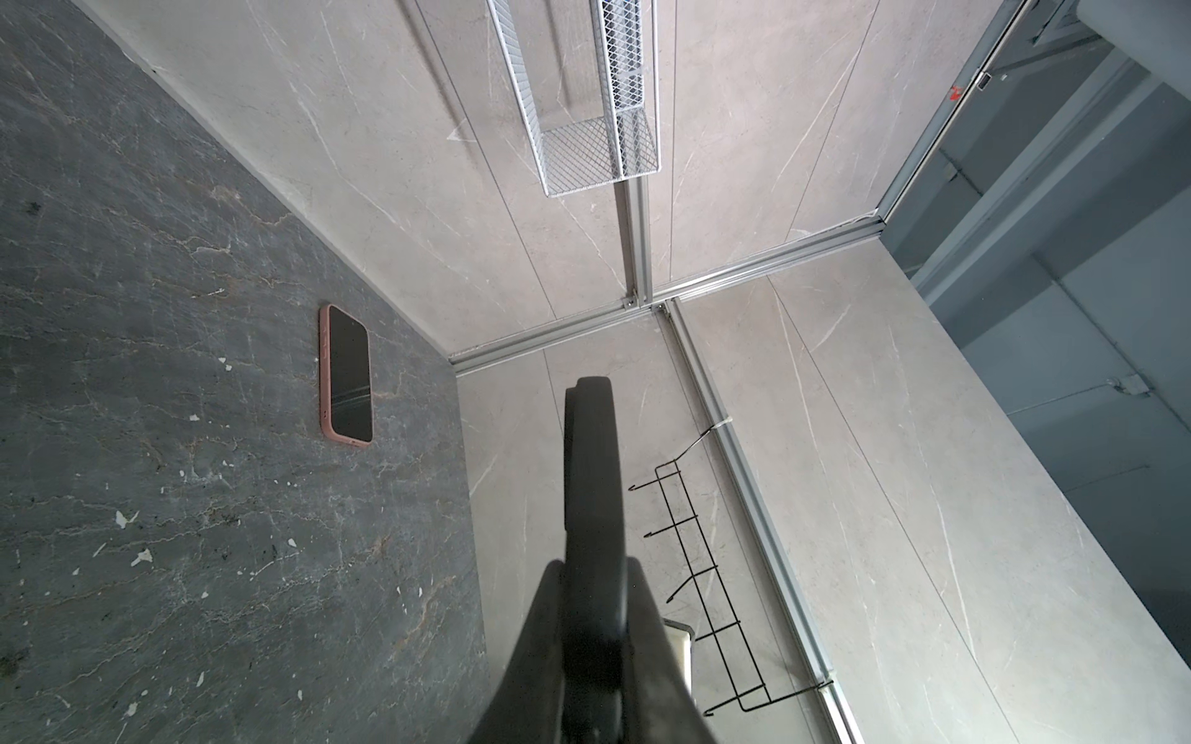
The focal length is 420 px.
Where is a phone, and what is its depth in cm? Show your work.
Location: (345, 370)
Opposite edges: (343, 311), (347, 443)
Size in the image = sqrt((347 - 343)^2 + (443 - 311)^2) = 132 px
Real size ≈ 15.0 cm
Distance = focal length * real size / size in the image = 420 * 15.0 / 132 = 47.7 cm
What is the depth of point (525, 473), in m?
0.810
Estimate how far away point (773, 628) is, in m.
0.643
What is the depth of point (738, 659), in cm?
63.1
